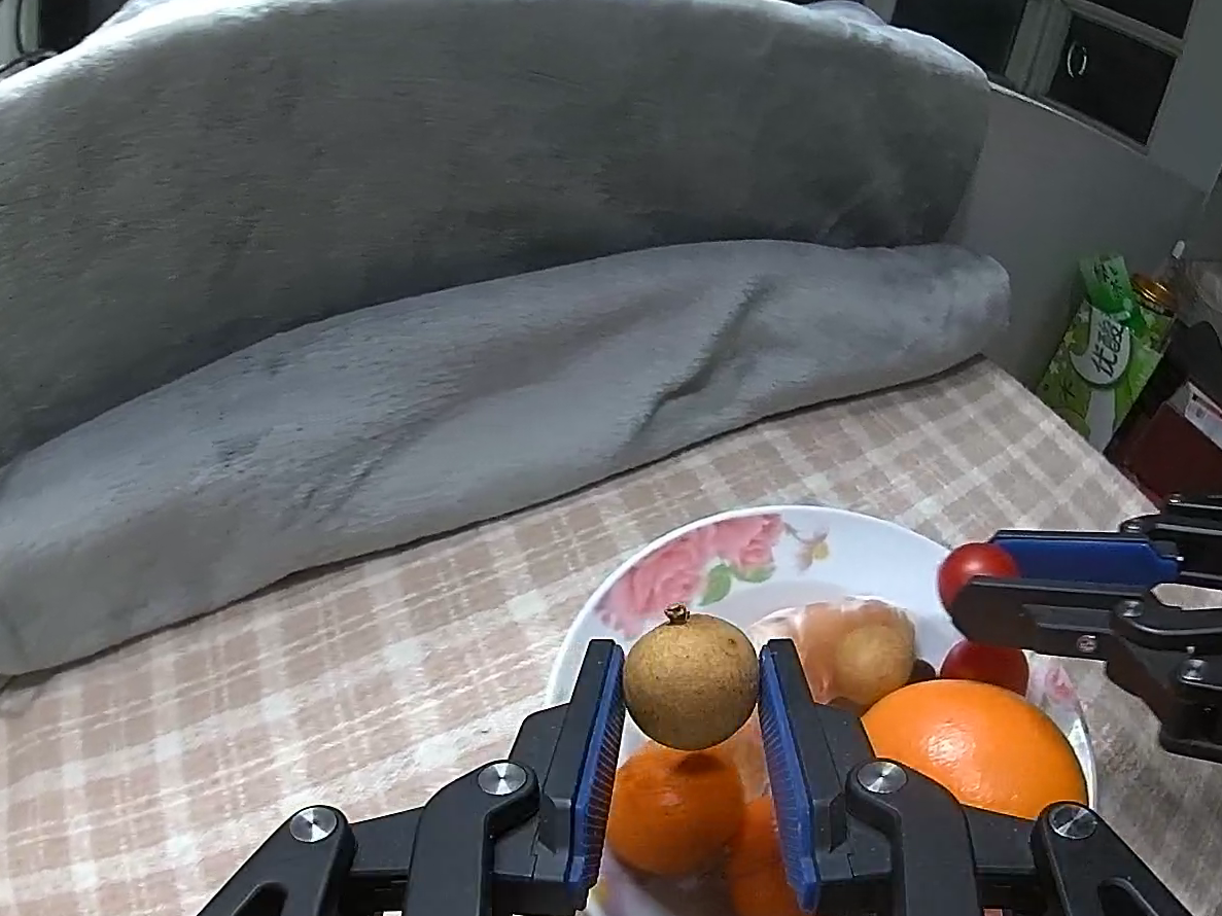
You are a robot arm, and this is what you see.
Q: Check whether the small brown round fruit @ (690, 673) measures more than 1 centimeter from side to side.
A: yes
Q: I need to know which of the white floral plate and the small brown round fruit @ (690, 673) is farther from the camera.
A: white floral plate
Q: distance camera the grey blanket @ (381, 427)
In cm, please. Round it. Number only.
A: 21
